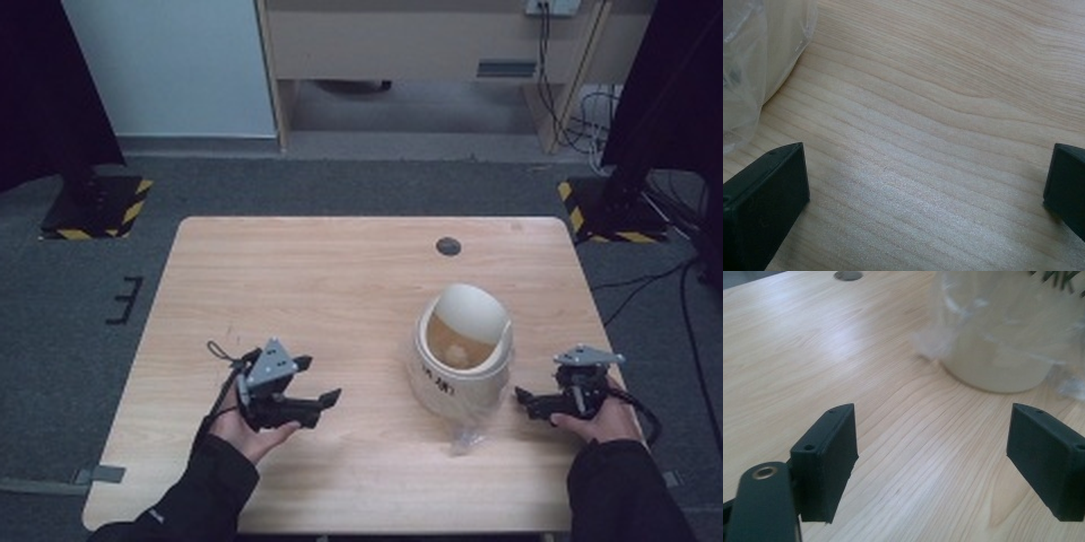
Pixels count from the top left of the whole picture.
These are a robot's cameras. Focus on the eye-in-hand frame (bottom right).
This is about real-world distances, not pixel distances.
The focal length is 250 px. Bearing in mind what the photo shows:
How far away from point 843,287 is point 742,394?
0.251 meters

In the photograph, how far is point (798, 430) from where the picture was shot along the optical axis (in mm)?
217

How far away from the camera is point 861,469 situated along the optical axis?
19.7 centimetres

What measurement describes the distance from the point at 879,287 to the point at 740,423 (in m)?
0.305

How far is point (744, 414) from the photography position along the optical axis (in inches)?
8.93

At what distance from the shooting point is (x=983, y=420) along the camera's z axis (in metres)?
0.233

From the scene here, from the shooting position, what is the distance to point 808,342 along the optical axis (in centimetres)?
30.1

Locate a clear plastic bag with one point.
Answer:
(1030, 322)

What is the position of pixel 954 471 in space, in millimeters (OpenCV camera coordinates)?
(41, 53, 198)

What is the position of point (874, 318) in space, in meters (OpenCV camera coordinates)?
(-0.042, -0.122, 0.343)

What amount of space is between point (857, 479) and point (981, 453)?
0.106 m

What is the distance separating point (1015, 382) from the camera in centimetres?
23.9

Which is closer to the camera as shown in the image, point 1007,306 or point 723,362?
point 1007,306

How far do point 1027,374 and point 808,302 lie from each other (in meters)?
0.320

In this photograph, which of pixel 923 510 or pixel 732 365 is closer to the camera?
pixel 923 510

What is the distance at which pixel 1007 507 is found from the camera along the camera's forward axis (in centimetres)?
18.2

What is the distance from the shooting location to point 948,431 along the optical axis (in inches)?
8.77

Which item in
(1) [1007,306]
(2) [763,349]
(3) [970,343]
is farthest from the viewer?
(2) [763,349]
